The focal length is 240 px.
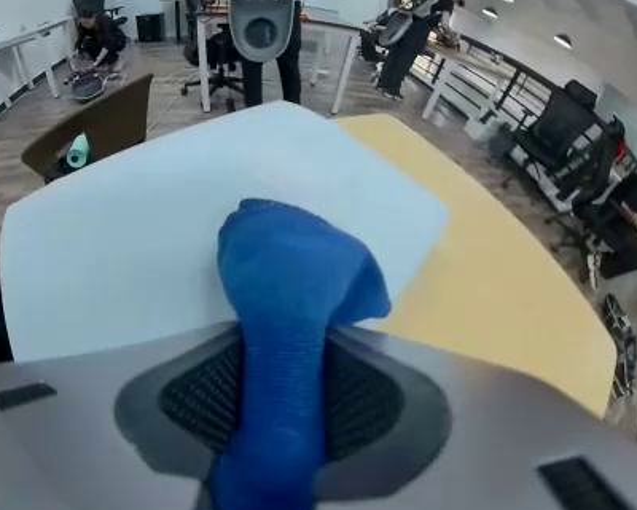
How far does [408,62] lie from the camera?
6.965 ft

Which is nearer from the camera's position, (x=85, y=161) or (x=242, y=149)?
(x=242, y=149)

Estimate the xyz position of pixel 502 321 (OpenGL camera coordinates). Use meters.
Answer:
(0.201, -0.080, -0.237)

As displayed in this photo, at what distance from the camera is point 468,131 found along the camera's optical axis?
2.384 meters

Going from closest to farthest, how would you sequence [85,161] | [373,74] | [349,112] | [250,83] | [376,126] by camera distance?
[376,126]
[85,161]
[250,83]
[349,112]
[373,74]

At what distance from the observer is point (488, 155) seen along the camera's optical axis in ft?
7.245

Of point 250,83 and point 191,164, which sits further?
point 250,83

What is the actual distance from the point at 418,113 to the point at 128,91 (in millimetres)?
2836

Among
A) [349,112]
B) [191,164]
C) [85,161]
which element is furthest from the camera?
[349,112]

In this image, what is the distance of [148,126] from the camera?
53.25 inches

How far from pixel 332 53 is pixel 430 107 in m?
2.150

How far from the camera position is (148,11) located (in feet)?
7.368

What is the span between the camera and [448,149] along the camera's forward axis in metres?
2.041

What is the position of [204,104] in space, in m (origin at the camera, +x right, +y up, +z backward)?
(-0.901, 1.173, -1.518)

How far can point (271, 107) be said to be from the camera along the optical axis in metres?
0.250

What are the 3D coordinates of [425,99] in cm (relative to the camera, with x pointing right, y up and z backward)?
(157.5, 208.3, -278.6)

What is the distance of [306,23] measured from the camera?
116.2 cm

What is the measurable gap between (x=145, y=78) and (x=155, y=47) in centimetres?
386.4

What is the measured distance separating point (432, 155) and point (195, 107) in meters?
2.014

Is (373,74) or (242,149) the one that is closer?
(242,149)

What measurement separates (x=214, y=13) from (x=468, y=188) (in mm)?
1771

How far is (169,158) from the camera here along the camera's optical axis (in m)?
0.181

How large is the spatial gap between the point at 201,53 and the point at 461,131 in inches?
110.42
